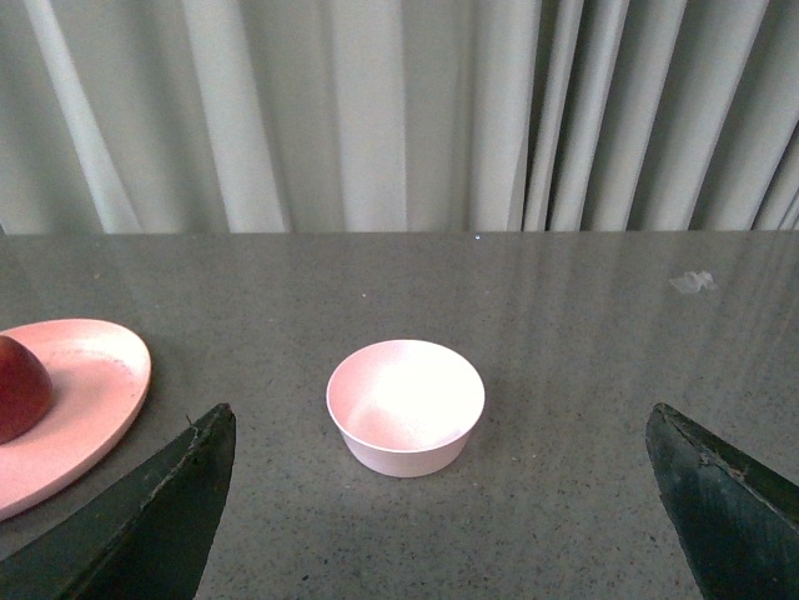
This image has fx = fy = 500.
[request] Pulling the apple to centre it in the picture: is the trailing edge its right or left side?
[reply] Left
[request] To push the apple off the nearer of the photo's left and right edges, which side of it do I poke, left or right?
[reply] Right
